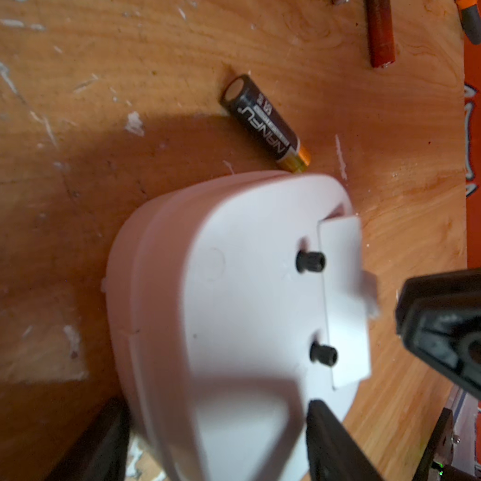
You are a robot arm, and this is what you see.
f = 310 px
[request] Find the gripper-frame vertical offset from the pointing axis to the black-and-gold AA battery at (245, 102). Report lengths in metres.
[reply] It's 0.078 metres up.
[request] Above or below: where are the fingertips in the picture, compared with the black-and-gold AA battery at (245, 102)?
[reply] The fingertips appear below the black-and-gold AA battery at (245, 102) in the picture.
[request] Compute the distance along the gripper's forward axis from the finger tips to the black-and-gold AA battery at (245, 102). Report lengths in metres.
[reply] Close to 0.063 metres.
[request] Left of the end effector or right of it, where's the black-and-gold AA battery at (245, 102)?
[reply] My answer: right.
